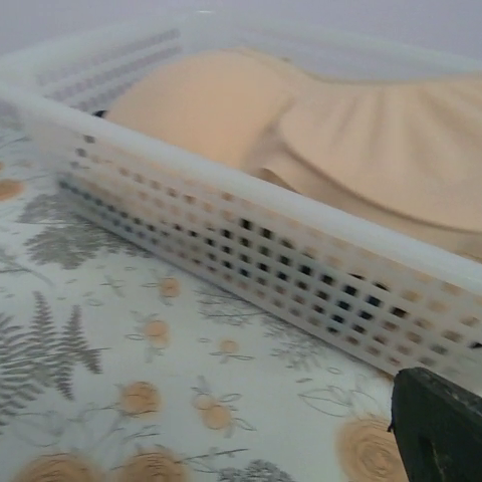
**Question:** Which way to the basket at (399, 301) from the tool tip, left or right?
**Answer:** Right.

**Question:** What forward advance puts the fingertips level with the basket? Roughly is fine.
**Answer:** Approx. 80mm.

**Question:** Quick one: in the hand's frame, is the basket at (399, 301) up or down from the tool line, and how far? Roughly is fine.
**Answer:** 27mm down.

